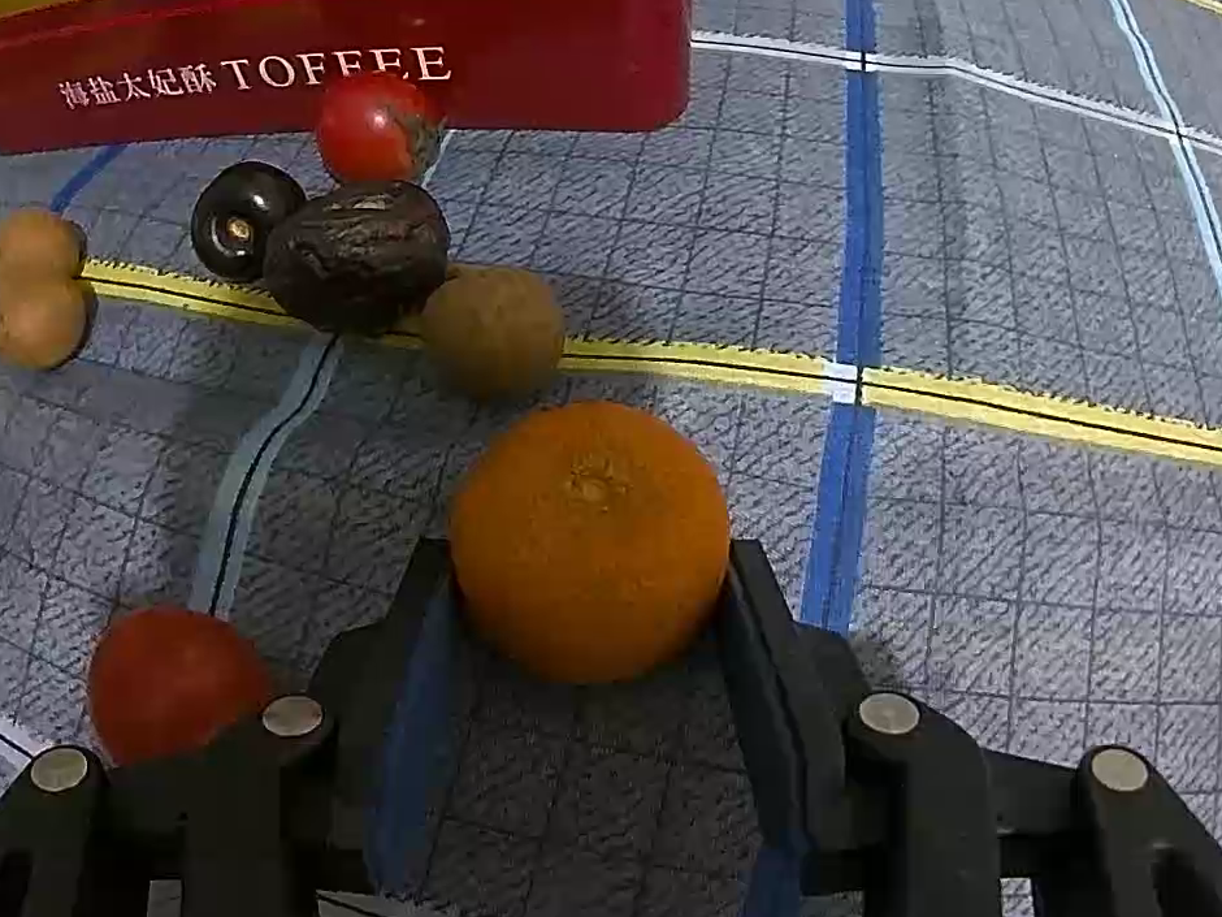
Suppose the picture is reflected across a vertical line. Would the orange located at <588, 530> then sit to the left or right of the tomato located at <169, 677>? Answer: Left.
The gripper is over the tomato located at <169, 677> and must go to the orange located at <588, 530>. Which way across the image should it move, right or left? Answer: Right.
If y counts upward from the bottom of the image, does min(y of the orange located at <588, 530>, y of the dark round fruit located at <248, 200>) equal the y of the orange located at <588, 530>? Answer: Yes.
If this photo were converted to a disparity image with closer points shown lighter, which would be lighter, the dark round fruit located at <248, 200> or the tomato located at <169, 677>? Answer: The tomato.
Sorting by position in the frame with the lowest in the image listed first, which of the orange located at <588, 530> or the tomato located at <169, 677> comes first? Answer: The tomato.
